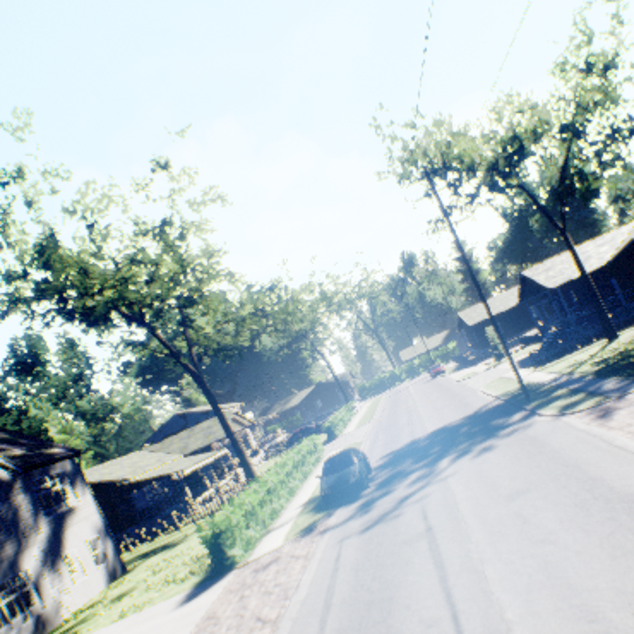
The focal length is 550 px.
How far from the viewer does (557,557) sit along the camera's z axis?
8.89 metres

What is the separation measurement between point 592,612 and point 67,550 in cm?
2616

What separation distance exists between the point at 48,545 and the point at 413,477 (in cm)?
1737

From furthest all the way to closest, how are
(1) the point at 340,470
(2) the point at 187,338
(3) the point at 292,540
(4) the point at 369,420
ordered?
(4) the point at 369,420, (2) the point at 187,338, (1) the point at 340,470, (3) the point at 292,540

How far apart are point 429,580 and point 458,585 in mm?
963

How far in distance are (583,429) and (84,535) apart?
80.9ft

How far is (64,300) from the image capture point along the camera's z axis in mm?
35334

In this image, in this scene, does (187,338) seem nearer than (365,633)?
No

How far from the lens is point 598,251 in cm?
4074

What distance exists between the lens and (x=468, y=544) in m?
11.4

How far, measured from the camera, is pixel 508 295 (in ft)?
230

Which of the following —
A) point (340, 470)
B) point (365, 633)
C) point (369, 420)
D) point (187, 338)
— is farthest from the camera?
point (369, 420)

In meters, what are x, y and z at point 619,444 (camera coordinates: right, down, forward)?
(7.82, 3.30, 13.02)

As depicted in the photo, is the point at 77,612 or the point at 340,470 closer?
the point at 340,470

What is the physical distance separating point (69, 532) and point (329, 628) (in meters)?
21.3

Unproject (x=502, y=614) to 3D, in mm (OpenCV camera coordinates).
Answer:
(2964, 4734, 7984)

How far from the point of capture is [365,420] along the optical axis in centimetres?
5411

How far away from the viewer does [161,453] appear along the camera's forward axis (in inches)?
2147

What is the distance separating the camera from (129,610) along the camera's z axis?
20.4 metres

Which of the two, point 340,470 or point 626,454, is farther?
point 340,470

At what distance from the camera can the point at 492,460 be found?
17.3 metres

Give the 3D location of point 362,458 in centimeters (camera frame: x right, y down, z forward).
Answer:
(206, 617, 2303)

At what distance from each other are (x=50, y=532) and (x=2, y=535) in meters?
2.37
